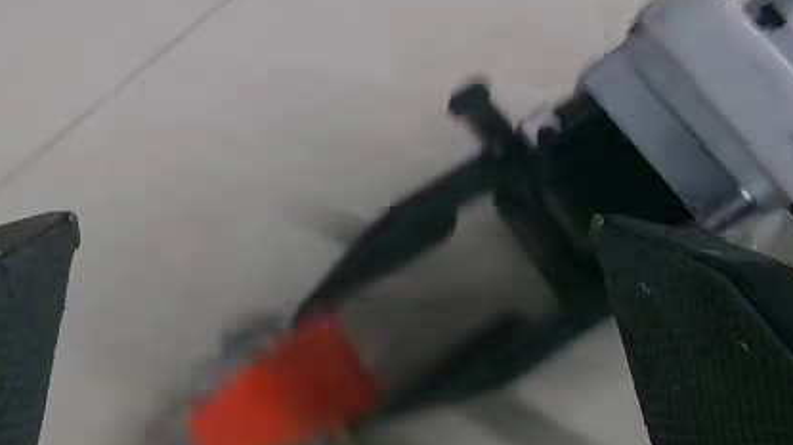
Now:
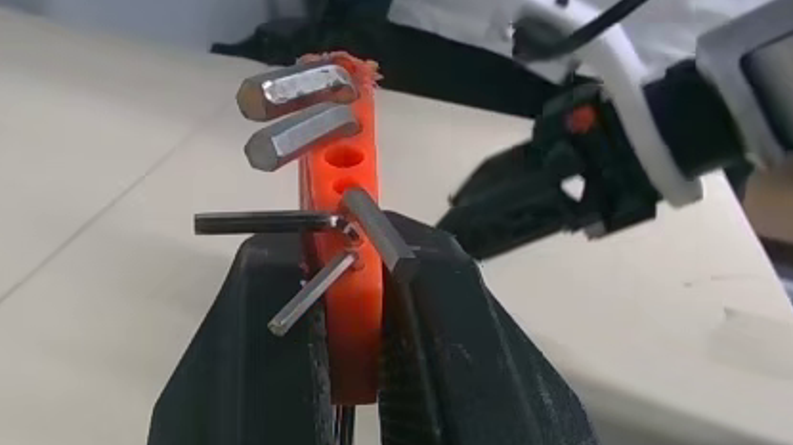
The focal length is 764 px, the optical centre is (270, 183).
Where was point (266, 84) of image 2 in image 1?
moved
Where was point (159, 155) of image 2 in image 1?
out of view
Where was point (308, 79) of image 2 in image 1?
moved
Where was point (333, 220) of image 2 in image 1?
on the gripper
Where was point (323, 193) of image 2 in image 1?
moved
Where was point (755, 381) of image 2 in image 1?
out of view
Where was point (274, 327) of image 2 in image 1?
on the gripper
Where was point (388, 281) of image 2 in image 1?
on the gripper
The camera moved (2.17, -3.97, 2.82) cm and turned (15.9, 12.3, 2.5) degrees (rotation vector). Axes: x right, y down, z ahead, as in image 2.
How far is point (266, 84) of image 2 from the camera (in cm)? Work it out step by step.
Match in image 1: it moved, so can't triangulate
Depth ≈ 9.7 cm
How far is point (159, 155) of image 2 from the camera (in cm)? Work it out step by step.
Match in image 1: out of view, so can't triangulate
Depth ≈ 49.8 cm
